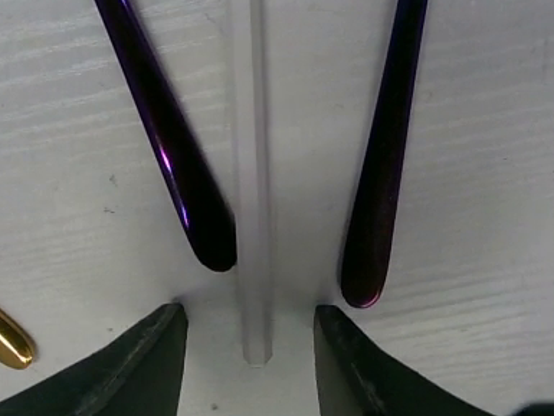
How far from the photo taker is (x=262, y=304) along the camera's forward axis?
146 millimetres

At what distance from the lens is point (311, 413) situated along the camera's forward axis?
16.3 cm

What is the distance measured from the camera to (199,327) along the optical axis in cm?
14.9

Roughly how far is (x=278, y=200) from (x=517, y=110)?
0.186ft

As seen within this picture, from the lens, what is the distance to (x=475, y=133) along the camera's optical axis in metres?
0.128

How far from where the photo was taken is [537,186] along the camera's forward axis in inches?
5.25

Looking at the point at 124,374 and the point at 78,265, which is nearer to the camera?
the point at 124,374

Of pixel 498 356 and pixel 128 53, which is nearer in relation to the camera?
pixel 128 53

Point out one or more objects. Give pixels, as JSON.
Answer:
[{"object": "clear plastic handle", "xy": [251, 184]}]

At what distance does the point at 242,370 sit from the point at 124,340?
5.4 centimetres

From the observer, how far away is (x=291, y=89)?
0.403 feet

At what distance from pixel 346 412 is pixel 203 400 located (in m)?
0.083

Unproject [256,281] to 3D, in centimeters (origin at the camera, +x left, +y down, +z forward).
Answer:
(0.5, 1.9, 14.3)

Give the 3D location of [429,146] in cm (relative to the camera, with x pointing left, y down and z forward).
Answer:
(-3.4, -1.4, 12.9)

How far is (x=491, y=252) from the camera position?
0.141m

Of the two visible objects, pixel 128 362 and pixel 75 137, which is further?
pixel 75 137

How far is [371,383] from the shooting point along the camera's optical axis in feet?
0.289

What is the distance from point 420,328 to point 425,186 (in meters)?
0.042
